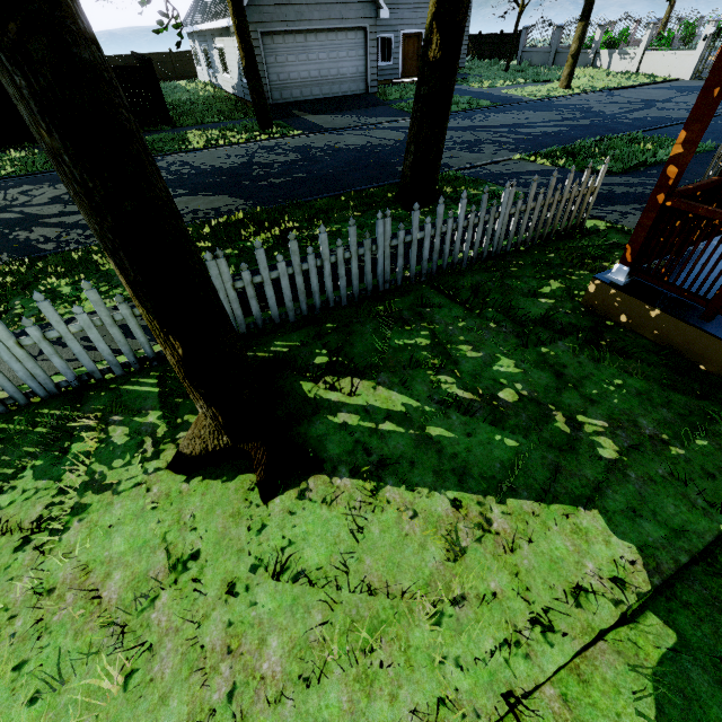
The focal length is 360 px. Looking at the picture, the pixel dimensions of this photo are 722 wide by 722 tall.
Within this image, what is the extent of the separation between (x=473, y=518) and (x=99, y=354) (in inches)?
175

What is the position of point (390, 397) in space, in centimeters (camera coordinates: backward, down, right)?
(-349, 35, 29)

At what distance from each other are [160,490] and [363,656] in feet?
6.30

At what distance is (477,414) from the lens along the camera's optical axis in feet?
10.8

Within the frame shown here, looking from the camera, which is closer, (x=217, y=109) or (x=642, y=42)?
(x=217, y=109)

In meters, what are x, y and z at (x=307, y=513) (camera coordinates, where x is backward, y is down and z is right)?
(-2.67, 1.13, -0.40)

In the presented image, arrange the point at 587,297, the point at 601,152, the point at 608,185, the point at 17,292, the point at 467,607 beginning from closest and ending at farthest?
the point at 467,607
the point at 587,297
the point at 17,292
the point at 608,185
the point at 601,152

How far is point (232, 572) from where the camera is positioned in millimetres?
2395

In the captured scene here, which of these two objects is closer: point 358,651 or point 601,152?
point 358,651

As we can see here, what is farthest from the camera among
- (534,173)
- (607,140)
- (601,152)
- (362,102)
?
(362,102)

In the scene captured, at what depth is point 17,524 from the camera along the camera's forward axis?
8.65 feet

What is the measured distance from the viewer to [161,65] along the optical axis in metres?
29.1

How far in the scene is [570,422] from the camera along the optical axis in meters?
3.17

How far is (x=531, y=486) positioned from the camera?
2.74 m

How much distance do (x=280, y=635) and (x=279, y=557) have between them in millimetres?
437

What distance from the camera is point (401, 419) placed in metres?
3.29

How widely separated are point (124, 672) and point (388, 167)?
11.0 metres

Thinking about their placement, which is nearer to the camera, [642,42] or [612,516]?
[612,516]

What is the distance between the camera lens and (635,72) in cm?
2256

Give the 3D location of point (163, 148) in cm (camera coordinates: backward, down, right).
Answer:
(-1285, -757, -705)

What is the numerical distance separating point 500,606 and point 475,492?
2.41 ft

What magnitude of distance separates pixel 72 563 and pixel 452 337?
384cm

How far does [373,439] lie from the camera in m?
3.14
